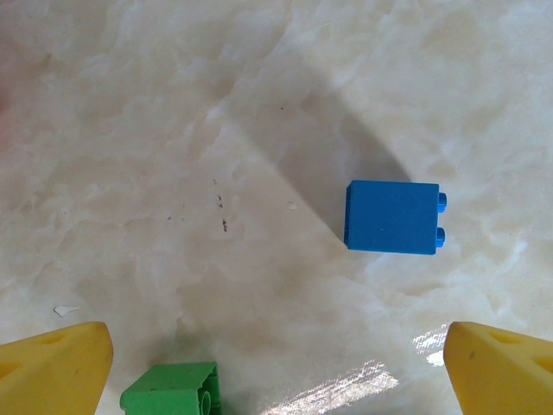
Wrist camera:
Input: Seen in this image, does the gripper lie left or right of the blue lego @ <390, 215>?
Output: Left.
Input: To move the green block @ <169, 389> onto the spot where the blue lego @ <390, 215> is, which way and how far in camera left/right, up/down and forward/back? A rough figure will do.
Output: Right: 10 cm / up: 8 cm / back: 1 cm.
